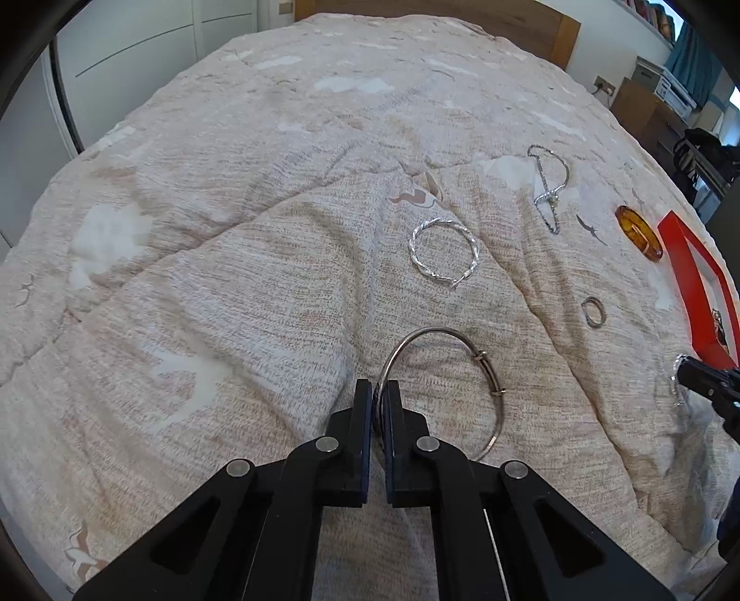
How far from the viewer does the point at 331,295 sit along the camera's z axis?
13.4cm

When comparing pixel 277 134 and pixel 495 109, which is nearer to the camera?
pixel 277 134

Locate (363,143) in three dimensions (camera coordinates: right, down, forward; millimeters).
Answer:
(-10, -135, 194)

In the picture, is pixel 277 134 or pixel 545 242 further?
pixel 277 134

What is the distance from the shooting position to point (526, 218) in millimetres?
170

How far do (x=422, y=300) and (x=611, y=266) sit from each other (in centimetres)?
16.9

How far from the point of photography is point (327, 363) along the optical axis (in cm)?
12.0

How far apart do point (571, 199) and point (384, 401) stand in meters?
0.242

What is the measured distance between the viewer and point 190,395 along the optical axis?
4.16 inches

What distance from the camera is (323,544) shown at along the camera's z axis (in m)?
0.087

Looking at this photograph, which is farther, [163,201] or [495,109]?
[495,109]

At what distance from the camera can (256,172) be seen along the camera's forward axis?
16.0 cm

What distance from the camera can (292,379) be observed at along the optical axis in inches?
4.49

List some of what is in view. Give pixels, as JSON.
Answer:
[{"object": "thin silver bangle", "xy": [481, 357]}, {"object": "larger twisted silver bangle", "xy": [440, 278]}]

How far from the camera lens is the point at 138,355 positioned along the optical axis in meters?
0.108

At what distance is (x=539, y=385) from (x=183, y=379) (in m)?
0.177

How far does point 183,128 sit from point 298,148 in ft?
0.546

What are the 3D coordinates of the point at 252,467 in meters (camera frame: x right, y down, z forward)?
(-0.033, 0.041, 0.063)
